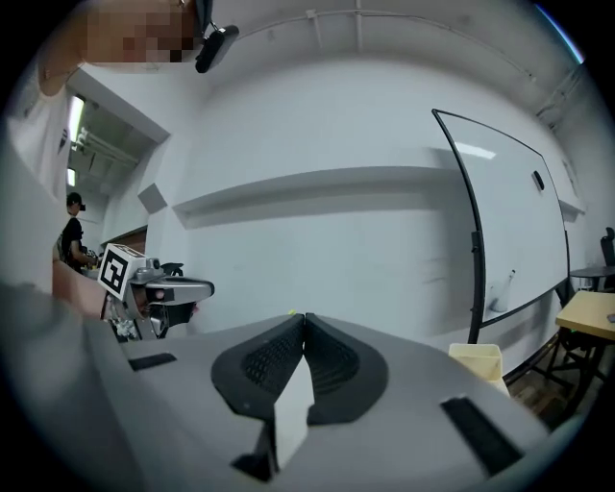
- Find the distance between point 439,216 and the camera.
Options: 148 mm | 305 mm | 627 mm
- 627 mm
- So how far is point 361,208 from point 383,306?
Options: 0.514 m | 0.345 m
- 0.514 m
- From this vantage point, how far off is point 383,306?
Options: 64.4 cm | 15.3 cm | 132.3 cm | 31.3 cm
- 64.4 cm
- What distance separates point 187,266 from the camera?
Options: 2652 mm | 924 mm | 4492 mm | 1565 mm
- 924 mm
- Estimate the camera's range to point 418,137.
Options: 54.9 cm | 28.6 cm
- 54.9 cm
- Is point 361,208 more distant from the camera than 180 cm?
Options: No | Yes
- No
